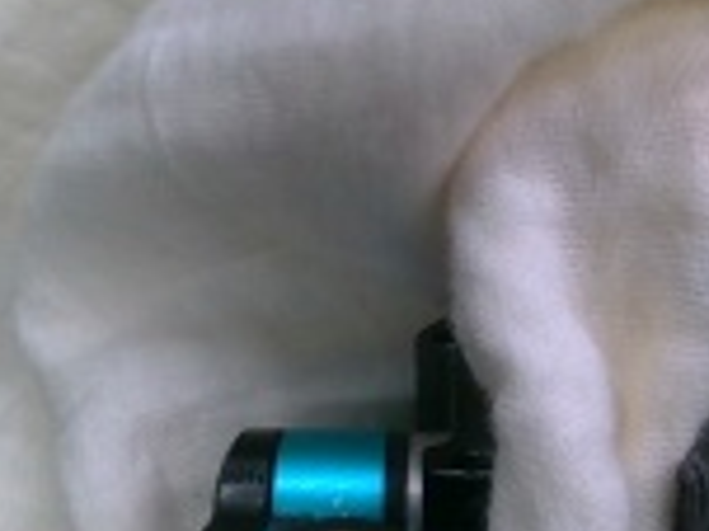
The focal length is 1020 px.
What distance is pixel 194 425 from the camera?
11.8 centimetres

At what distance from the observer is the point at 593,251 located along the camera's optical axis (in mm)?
86

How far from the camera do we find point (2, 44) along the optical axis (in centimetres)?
15.2

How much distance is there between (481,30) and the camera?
8.7cm

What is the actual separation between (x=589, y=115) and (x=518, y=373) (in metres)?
0.023

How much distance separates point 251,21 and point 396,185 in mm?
22

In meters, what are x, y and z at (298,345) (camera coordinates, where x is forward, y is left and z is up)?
(0.118, 0.006, -0.009)

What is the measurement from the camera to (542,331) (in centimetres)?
8.5

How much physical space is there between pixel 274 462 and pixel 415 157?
0.098 ft

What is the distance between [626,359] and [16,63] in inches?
4.12

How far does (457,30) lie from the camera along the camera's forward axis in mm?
90

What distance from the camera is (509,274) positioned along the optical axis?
0.284 ft

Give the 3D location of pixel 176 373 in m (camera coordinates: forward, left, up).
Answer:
(0.121, 0.020, -0.013)

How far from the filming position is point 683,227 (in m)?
0.083

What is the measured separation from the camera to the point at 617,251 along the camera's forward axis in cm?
8.6

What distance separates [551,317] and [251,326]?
0.044m

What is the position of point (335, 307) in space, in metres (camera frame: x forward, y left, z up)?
(0.113, 0.002, -0.005)
